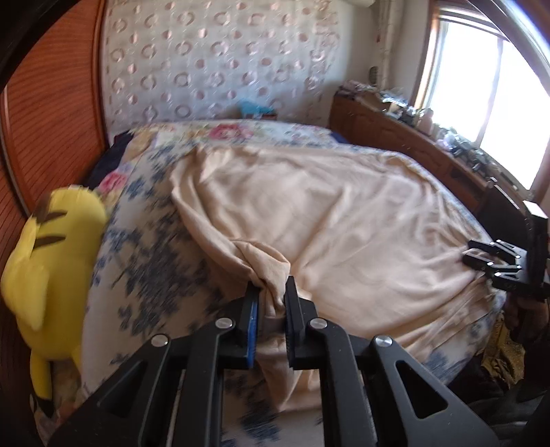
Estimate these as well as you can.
Query: So how far away from us is pixel (387, 231) in this picture? A rough figure will do. Tell me briefly.
Result: Along the camera's viewing axis, pixel (387, 231) is 23 cm out.
Query: depth of pixel (261, 395)
A rough figure will do. Tell me briefly.
Result: The distance from the camera to pixel (261, 395) is 10 cm.
Query: What's the camera depth reading for pixel (108, 241)? A rough figure will do. Tell me briefly.
Result: From the lens, pixel (108, 241) is about 18 cm away.
Query: camera distance: pixel (134, 74) less than pixel (392, 253)? (Y/N)
Result: N.
Query: Say which is nearer to the lens: pixel (359, 377) or pixel (307, 384). Tell me briefly.
Result: Of the two, pixel (359, 377) and pixel (307, 384), the one nearest the camera is pixel (359, 377).
Query: Tell me how far it is between pixel (359, 377) and pixel (134, 74). A rough figure will do. Tell me briefly.
Result: The vector from pixel (359, 377) to pixel (134, 74) has a length of 220 cm.
Query: How much is the distance from pixel (307, 384) to pixel (387, 231)? A rough figure will do. Tell me briefly.
Result: The vector from pixel (307, 384) to pixel (387, 231) has a length of 20 cm.
